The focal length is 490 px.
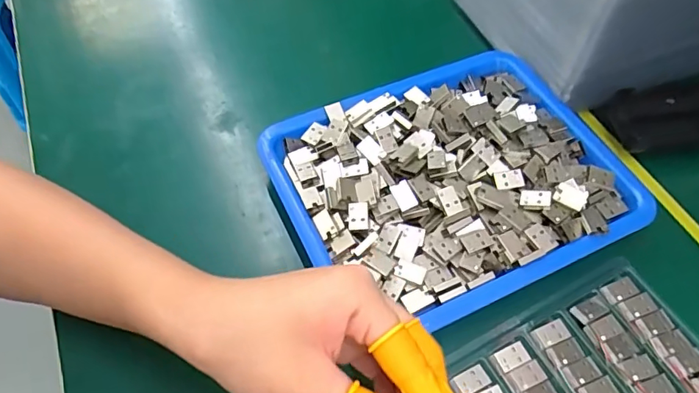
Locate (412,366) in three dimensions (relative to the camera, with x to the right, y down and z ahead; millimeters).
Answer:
(25, 67, 194)

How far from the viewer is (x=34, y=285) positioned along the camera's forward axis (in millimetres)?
268

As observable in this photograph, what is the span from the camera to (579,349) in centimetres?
27.9

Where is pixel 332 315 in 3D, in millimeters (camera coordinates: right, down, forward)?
(-7, 48, 198)

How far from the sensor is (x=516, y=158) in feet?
1.065

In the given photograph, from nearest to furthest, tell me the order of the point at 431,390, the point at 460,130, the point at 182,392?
the point at 431,390, the point at 182,392, the point at 460,130

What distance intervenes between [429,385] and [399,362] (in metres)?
0.014

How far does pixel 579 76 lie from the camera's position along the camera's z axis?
0.344 meters

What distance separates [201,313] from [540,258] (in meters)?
0.191

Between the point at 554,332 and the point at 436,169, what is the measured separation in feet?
0.393

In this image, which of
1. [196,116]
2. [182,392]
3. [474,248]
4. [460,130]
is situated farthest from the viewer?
[196,116]

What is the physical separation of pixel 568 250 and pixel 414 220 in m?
0.093

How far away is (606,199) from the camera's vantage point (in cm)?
31.5

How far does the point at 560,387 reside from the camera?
0.267m

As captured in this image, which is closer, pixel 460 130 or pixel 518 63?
pixel 460 130

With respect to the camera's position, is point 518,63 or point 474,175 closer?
point 474,175

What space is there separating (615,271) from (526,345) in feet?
0.259

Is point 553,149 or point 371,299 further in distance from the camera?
point 553,149

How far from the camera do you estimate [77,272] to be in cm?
24.5

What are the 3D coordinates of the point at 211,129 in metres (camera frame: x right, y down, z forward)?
(-0.105, -0.051, 0.372)

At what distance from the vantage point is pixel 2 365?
1.121m

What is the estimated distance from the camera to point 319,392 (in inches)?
7.67

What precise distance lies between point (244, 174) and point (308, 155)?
0.170 ft
